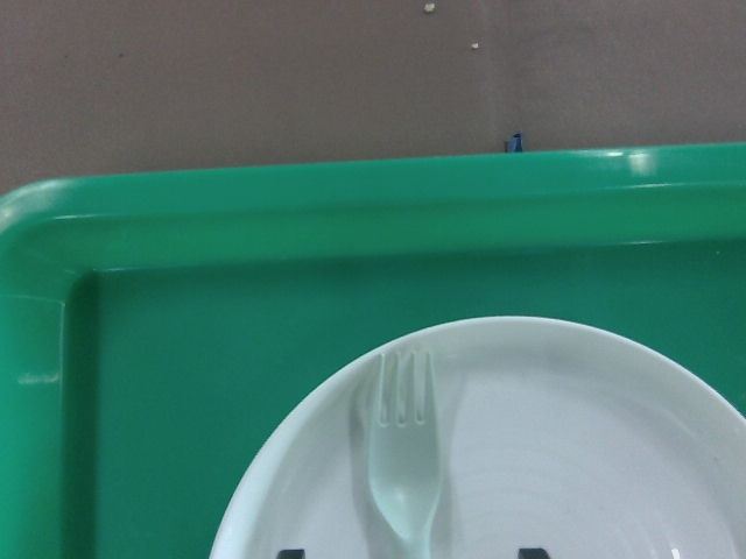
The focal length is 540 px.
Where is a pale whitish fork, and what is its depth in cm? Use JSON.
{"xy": [405, 468], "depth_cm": 17.3}
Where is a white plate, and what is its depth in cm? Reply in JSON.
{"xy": [589, 448], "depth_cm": 17.8}
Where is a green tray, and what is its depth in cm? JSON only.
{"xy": [177, 305], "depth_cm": 18.7}
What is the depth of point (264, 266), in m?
0.19
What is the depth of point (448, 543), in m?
0.17
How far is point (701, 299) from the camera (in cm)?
18.9
